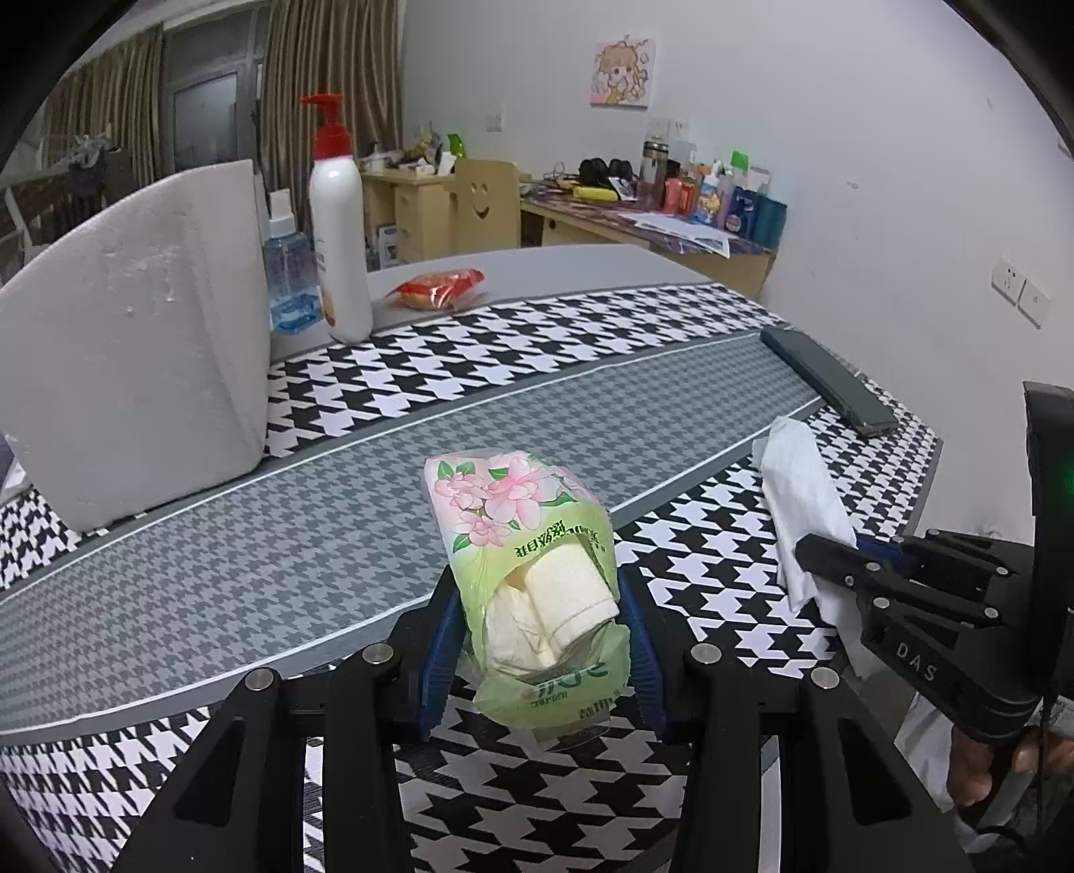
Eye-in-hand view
Operator: Test: the small tissue pack width greater than 63 millimetres? Return a boolean.
Robot: False
